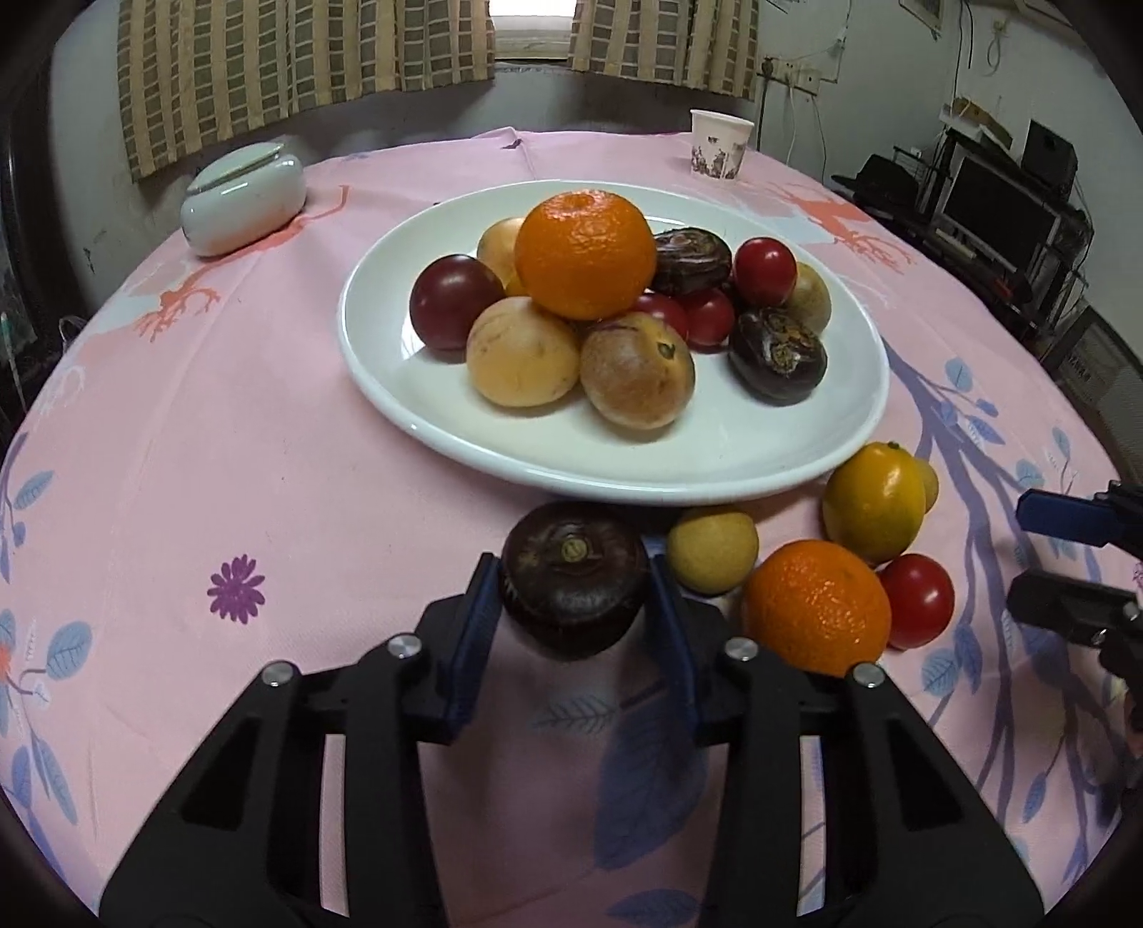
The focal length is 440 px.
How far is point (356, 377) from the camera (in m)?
0.129
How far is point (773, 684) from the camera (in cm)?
6.5
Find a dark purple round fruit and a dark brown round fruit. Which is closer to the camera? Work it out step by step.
Dark purple round fruit: at (454, 288), depth ≈ 15.5 cm
Dark brown round fruit: at (573, 565), depth ≈ 10.9 cm
Comparison: 10.9 < 15.5
Answer: dark brown round fruit
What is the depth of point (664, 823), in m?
0.080
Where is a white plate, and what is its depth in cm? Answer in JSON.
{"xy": [732, 446], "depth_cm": 15.6}
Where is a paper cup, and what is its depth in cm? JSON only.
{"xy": [720, 136], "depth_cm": 35.7}
